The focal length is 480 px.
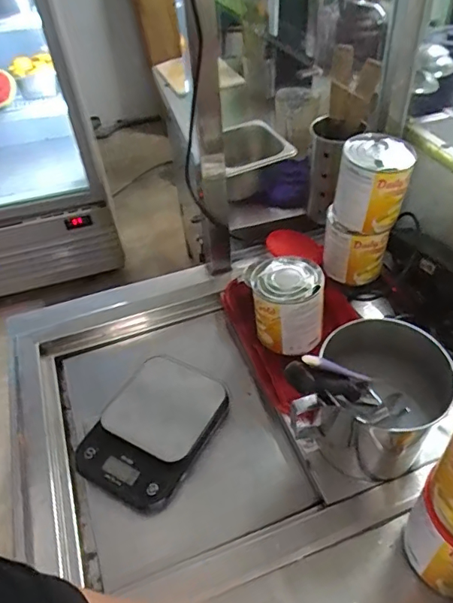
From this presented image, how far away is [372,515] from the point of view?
1.766 feet

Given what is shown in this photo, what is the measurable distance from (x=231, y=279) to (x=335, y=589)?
19.17 inches

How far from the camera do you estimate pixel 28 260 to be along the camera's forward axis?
1.948 meters

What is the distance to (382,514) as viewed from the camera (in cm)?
53.7

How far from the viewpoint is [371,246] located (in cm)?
73.6

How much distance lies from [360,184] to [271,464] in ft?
1.307

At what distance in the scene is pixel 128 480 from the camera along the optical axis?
0.604 meters

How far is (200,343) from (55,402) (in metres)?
0.254

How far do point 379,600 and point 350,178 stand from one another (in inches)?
19.93

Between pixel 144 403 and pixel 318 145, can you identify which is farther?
pixel 318 145

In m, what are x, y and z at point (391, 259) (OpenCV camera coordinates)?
(0.283, -0.072, 0.823)

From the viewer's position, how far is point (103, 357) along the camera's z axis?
0.787 m

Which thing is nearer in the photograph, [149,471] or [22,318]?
[149,471]

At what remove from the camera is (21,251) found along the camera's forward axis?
1915 millimetres

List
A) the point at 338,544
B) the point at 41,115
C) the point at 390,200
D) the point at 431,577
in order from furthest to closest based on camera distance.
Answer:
the point at 41,115
the point at 390,200
the point at 338,544
the point at 431,577

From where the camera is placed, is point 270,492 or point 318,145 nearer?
point 270,492

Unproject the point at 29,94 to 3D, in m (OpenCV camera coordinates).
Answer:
(-0.688, -0.725, 1.709)

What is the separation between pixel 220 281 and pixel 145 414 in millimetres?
284

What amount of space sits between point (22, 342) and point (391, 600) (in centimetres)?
62.1

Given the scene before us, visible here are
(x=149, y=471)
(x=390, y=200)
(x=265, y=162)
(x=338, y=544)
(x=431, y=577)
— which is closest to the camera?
(x=431, y=577)

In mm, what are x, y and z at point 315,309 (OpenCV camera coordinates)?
(121, 11, 648)

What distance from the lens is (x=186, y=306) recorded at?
2.702ft

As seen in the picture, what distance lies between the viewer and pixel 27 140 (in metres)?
2.067
